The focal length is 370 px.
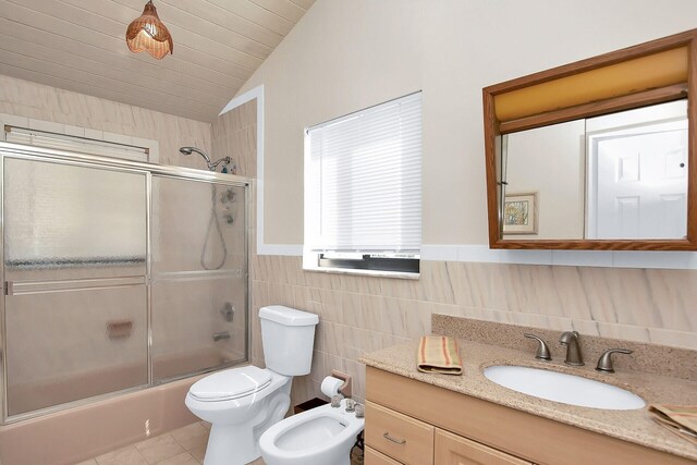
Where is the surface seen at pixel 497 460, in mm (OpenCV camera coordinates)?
(422, 646, 1054)

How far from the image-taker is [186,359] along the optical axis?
262 centimetres

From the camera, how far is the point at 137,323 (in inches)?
93.8

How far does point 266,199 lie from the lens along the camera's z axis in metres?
2.81

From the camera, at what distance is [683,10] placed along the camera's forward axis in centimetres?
117

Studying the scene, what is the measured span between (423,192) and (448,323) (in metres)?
0.63

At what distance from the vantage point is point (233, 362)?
2.90 metres

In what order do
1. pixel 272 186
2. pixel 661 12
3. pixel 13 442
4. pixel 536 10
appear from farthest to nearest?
1. pixel 272 186
2. pixel 13 442
3. pixel 536 10
4. pixel 661 12

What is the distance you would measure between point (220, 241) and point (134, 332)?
0.83 metres

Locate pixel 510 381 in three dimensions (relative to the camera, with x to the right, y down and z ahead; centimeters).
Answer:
(58, 54, 133)

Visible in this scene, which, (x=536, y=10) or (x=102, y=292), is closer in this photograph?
(x=536, y=10)

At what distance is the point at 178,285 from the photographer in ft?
8.50

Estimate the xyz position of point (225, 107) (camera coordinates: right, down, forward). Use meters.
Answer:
(-1.06, -1.09, 3.22)

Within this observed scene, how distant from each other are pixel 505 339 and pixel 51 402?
2395 millimetres

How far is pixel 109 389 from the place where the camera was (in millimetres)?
2258

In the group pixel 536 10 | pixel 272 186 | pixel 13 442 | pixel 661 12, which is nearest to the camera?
pixel 661 12

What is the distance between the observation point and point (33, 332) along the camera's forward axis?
201 centimetres

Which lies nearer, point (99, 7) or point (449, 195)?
point (449, 195)

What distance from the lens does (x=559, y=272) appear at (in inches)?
55.5

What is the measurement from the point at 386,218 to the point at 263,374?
45.5 inches

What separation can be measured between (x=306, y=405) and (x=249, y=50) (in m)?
2.47

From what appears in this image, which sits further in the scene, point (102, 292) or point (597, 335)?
point (102, 292)

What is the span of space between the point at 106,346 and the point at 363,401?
1585 mm
